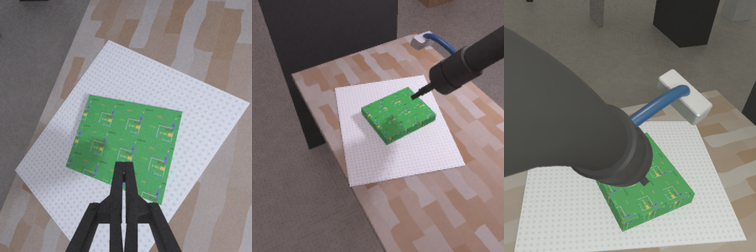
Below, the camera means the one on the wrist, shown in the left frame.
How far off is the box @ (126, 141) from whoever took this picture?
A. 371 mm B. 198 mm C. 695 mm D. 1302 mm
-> B.
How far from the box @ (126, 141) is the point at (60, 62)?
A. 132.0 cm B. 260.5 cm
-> A.
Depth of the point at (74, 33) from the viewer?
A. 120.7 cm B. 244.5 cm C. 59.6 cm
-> A.
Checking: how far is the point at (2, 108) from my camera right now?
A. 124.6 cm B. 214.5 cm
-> A.
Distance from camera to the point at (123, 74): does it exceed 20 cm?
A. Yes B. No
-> A.
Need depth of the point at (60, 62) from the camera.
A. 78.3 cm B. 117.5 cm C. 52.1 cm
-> B.
